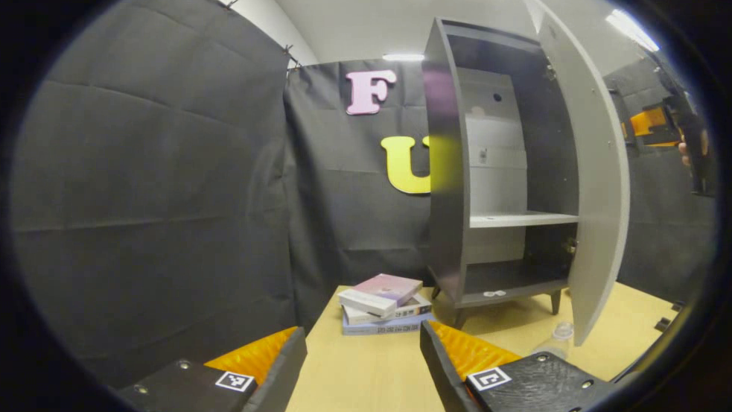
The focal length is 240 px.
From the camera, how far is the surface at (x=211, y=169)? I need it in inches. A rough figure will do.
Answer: 28 in
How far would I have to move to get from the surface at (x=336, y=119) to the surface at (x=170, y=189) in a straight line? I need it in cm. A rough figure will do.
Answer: 90 cm
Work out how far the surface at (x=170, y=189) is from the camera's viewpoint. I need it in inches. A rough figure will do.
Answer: 21 in
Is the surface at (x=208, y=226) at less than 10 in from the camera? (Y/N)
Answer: N
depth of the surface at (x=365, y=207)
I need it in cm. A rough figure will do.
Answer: 110 cm
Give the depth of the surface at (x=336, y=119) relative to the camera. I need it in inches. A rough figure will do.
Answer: 46 in
